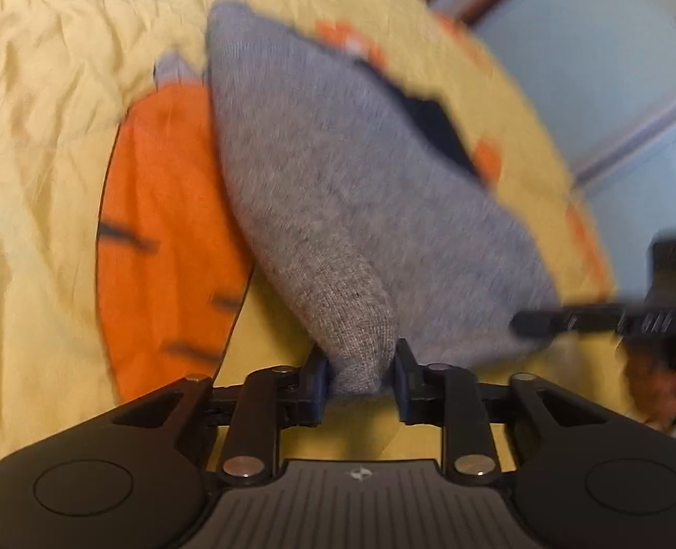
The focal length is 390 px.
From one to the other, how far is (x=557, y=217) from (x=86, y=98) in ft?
1.783

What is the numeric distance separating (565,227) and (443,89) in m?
0.256

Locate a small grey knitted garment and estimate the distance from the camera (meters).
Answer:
(324, 180), 0.180 meters

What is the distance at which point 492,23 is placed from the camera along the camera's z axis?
3.933 feet

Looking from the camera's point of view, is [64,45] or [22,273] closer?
[22,273]

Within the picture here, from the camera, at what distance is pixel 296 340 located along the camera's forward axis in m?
0.178

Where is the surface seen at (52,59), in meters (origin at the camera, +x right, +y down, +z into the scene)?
(-0.163, -0.116, 0.152)

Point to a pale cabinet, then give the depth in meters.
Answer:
(654, 63), 0.714 meters

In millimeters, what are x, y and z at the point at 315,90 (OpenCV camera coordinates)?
(-13, -103, 205)

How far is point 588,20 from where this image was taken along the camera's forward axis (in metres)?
0.878

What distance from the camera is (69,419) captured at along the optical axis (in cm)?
11.0

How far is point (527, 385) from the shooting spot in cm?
8.8

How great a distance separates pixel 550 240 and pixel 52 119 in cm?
48.4

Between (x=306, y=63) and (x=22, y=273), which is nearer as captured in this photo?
(x=22, y=273)

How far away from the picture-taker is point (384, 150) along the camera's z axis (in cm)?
22.0

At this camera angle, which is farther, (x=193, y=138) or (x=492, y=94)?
(x=492, y=94)

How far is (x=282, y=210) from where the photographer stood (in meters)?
0.158

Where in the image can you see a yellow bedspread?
[23,115]

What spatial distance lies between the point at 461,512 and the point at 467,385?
0.153ft

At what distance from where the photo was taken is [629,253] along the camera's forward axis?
2.744 feet
